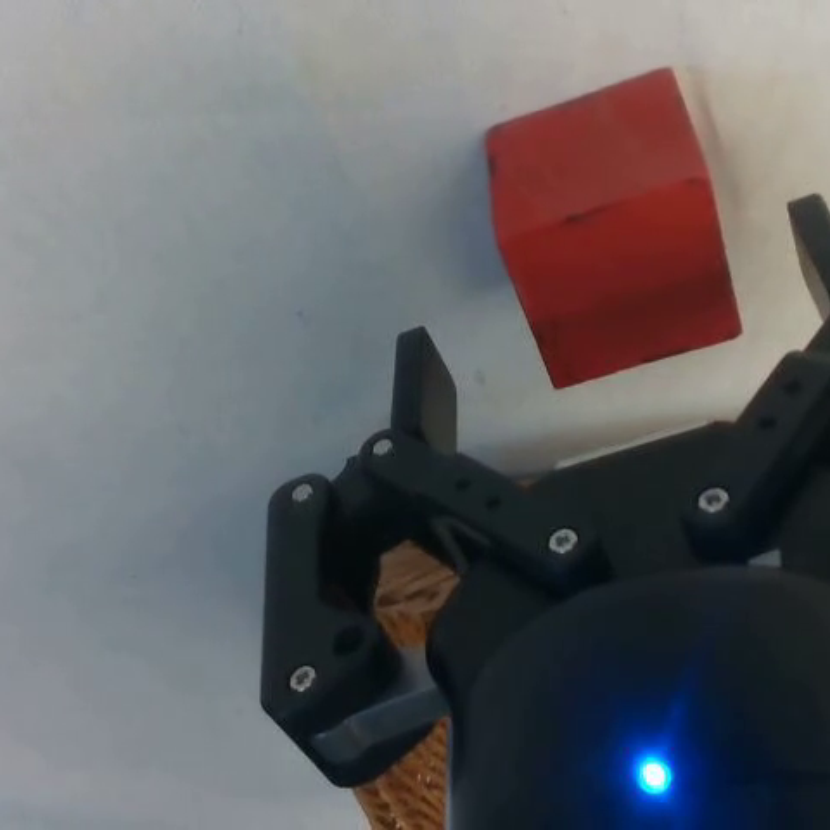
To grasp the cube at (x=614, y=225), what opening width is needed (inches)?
1.9 in, roughly.
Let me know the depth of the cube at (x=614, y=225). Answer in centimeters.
The camera is 23.1 cm from the cube at (x=614, y=225).
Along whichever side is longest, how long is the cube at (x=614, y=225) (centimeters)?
close to 6.8 cm
